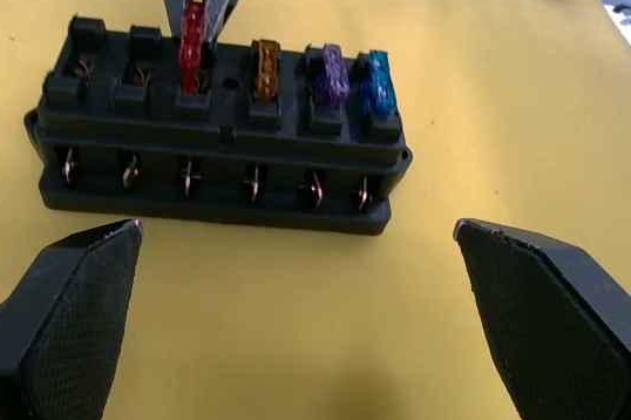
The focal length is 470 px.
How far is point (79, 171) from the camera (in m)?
0.121
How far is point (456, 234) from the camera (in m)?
0.098
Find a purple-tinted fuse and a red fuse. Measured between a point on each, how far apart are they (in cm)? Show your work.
Purple-tinted fuse: at (330, 85), depth ≈ 11.5 cm
Red fuse: at (194, 20), depth ≈ 11.0 cm
Offset across the image ≈ 3.6 cm
Depth offset = 11.5 − 11.0 = 0.5 cm
Distance = √(offset across the image² + depth offset²) = √(3.6² + 0.5²) = 3.6 cm
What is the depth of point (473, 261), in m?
0.092
